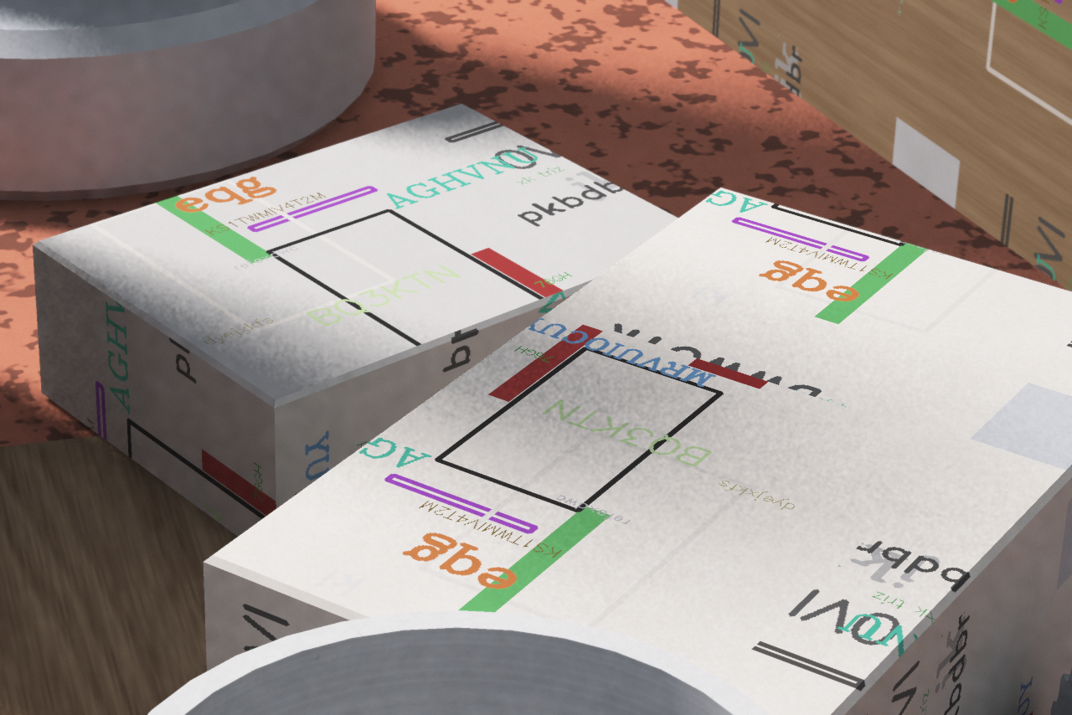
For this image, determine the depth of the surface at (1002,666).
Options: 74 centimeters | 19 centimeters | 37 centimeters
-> 37 centimeters
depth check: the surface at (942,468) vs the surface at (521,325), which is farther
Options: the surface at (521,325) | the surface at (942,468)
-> the surface at (521,325)
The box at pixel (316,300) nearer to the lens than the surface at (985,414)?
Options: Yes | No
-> No
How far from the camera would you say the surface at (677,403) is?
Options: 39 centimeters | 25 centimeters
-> 39 centimeters
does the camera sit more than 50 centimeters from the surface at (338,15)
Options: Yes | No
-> Yes
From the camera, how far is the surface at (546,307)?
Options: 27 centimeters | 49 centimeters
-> 49 centimeters
